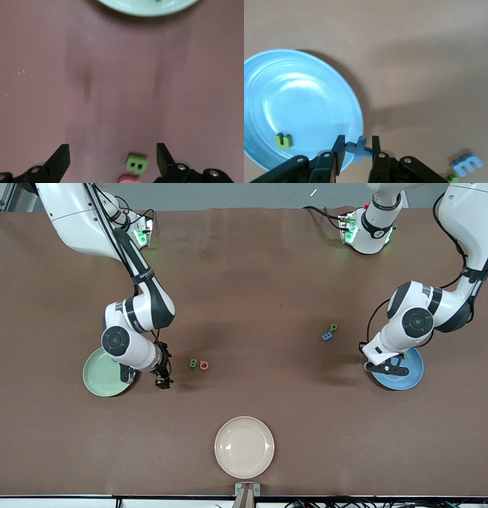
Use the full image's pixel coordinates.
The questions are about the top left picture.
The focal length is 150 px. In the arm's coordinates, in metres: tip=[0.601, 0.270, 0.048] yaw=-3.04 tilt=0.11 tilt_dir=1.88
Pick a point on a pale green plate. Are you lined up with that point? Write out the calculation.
Pale green plate: at (149, 7)
Spot straight below the gripper: (114, 125)
Gap right in the picture ~ 0.043 m
Gap up in the picture ~ 0.151 m
Picture right, in the arm's axes = (cos(yaw), sin(yaw)) = (cos(-3.04), sin(-3.04)) = (-0.995, -0.101)
Picture up, in the arm's axes = (-sin(yaw), cos(yaw)) = (0.101, -0.995)
Move = gap right * picture right + gap up * picture up = 0.043 * (-0.995, -0.101) + 0.151 * (0.101, -0.995) = (-0.028, -0.155) m
Goal = tip + move = (0.601, 0.270) + (-0.028, -0.155) = (0.573, 0.115) m
Length of the move = sqrt((-0.028)**2 + (-0.155)**2) = 0.158 m
Lined up (within 0.02 m)? 0.158 >= 0.02, so no
